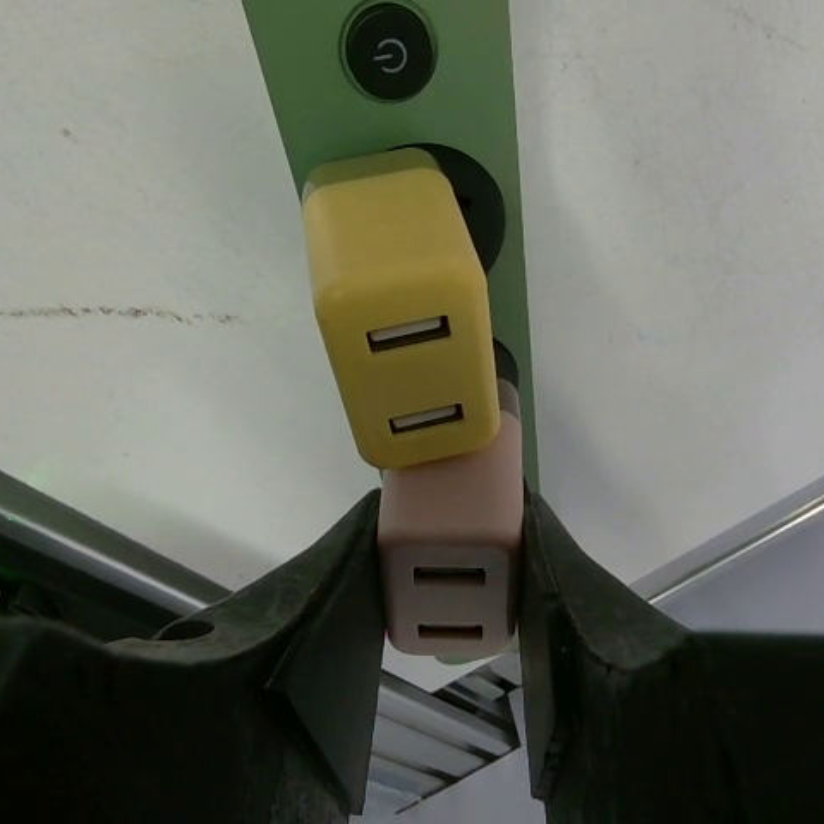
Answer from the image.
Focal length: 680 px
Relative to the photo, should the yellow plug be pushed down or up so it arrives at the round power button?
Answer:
Up.
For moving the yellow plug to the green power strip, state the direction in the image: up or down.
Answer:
Up.
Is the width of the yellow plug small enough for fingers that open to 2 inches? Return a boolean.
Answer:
True
